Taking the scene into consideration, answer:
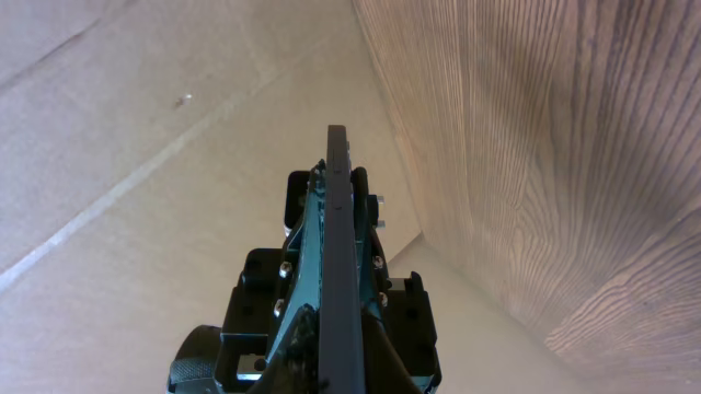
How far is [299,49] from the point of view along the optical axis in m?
0.423

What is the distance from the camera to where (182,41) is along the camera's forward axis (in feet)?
1.119

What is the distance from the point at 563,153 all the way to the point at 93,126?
0.444m

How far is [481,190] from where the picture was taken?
0.512m

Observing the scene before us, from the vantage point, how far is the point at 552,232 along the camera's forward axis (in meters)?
0.438

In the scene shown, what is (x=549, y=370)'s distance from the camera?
0.793 m

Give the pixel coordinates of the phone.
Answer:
(337, 241)

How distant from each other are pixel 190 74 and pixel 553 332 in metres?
0.773

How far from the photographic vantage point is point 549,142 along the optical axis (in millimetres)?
331

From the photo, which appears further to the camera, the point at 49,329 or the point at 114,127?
the point at 49,329

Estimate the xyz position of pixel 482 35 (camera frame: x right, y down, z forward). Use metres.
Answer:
(0.116, -0.137, 0.302)

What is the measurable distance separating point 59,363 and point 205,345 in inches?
16.49

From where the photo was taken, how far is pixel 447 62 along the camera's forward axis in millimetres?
367

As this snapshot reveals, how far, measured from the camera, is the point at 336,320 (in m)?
0.073

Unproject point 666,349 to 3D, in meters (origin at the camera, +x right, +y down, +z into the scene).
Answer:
(0.382, 0.185, 0.422)

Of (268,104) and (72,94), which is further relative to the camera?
(268,104)

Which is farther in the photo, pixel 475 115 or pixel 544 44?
pixel 475 115

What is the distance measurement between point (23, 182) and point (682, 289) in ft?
2.049
